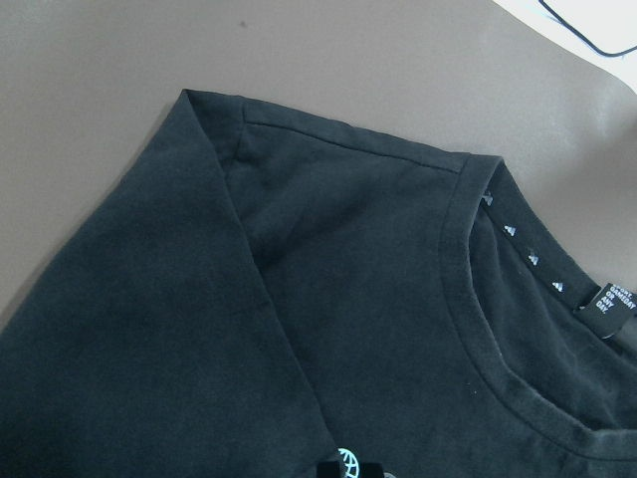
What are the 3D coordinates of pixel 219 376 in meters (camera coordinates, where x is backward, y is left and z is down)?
(-0.197, 0.042, 0.058)

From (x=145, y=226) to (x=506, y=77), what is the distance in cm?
22.6

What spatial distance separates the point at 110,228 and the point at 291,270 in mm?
80

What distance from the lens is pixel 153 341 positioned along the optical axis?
0.635 feet

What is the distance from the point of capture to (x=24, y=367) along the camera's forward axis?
18.0 cm

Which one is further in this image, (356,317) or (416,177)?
(416,177)

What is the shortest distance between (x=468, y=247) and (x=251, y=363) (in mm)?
122

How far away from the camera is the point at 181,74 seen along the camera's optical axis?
231 millimetres

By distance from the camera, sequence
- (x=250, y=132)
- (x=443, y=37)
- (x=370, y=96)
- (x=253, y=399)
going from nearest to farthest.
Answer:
(x=253, y=399) < (x=250, y=132) < (x=370, y=96) < (x=443, y=37)

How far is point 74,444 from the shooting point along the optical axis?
0.177 metres

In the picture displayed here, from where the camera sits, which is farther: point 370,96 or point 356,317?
point 370,96

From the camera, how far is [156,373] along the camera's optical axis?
0.191 m

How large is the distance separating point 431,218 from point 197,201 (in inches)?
4.57

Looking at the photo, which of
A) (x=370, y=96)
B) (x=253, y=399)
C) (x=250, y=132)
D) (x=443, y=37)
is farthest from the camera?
(x=443, y=37)

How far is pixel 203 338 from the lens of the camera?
0.652ft

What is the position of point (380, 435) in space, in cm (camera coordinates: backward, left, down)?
(-21.0, -2.8, 8.8)

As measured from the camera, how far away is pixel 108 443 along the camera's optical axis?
18.1 centimetres

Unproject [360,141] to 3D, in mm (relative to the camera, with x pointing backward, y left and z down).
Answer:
(-240, -22, -52)

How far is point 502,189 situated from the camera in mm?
254

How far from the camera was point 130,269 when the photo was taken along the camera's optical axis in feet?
0.645

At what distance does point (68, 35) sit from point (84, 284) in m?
0.122

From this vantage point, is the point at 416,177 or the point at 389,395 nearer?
the point at 389,395

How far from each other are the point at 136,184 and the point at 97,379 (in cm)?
8.3
